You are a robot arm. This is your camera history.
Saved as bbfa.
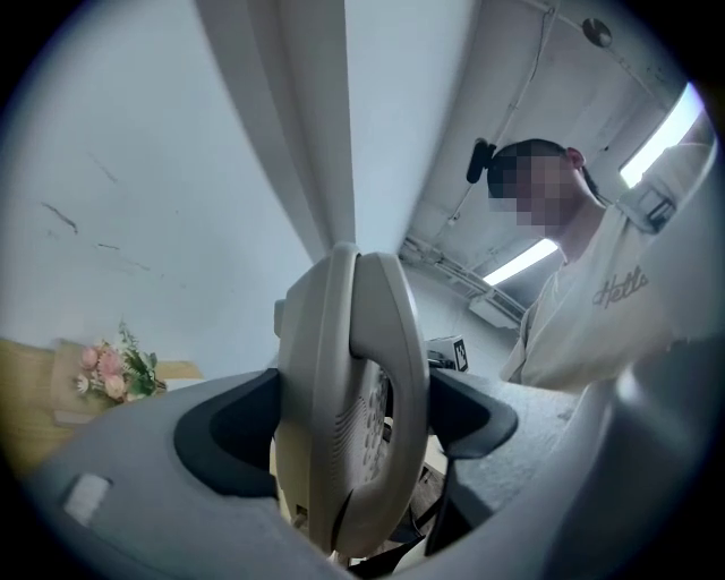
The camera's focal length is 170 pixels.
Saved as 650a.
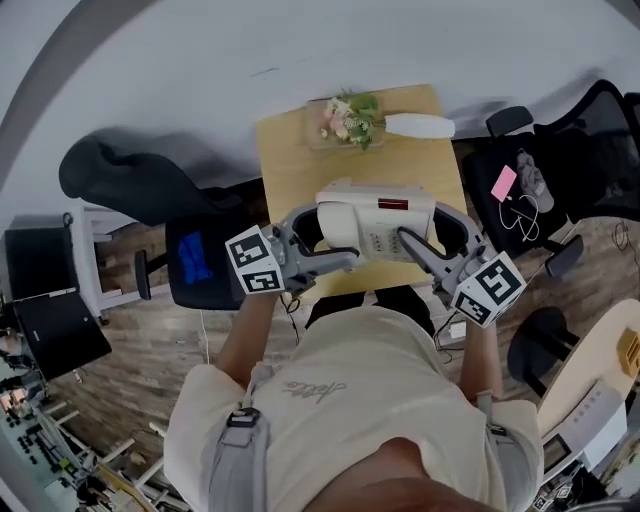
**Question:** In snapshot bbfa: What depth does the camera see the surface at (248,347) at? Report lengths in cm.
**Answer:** 68.3

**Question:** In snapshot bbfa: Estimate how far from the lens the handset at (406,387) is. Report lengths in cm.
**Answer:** 6.2

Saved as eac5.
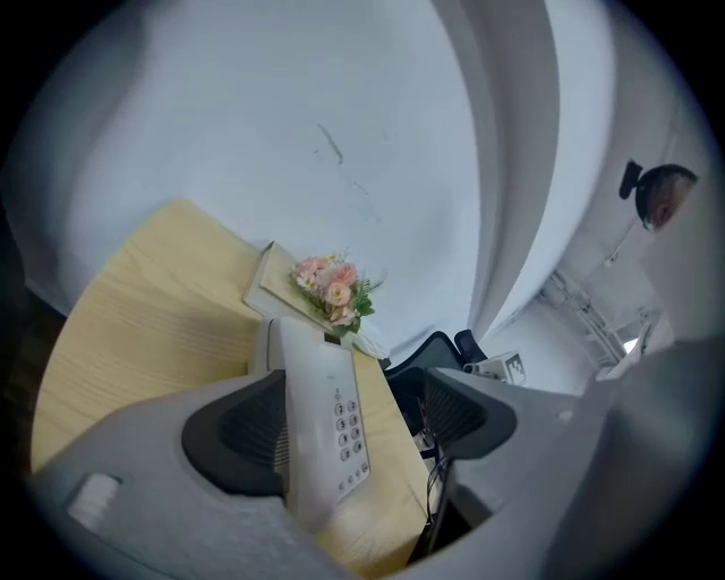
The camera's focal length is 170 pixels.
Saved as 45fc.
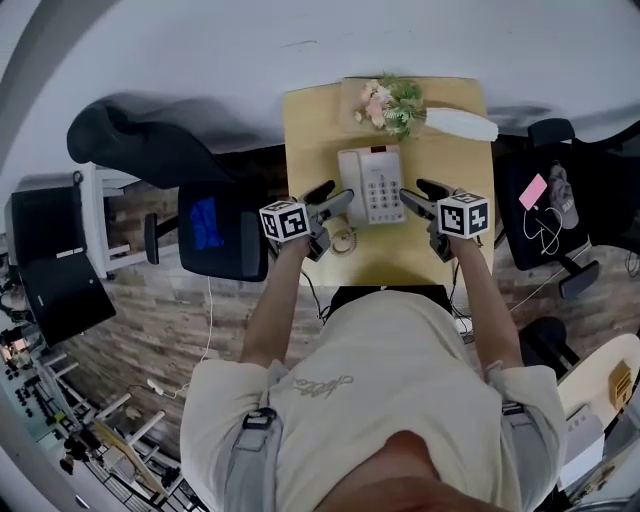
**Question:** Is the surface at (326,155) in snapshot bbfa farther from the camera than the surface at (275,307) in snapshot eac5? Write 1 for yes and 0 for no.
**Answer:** 1

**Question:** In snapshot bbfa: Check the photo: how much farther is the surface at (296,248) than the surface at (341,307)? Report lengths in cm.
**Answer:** 59.0

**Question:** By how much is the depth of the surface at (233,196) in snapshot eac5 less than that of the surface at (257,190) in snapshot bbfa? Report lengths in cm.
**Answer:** 12.7

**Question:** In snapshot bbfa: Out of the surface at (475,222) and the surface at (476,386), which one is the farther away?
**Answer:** surface at (475,222)

